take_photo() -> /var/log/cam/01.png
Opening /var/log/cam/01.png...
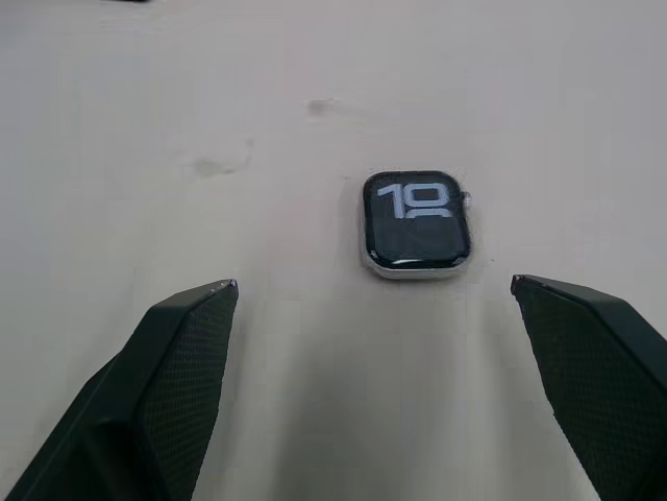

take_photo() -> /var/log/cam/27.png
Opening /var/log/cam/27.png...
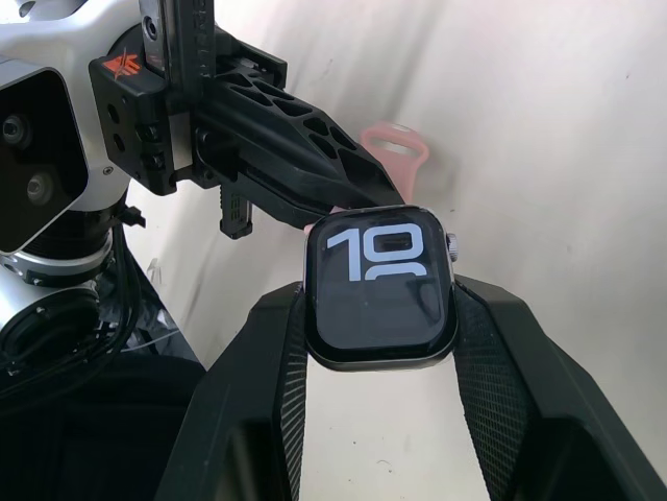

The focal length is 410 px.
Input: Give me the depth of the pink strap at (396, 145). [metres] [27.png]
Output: 0.195m
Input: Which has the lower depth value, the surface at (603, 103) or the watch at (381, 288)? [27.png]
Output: The watch at (381, 288)
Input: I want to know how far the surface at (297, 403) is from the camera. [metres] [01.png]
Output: 0.104m
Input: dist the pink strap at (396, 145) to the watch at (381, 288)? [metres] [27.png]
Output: 0.122m
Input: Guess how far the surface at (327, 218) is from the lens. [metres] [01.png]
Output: 0.135m
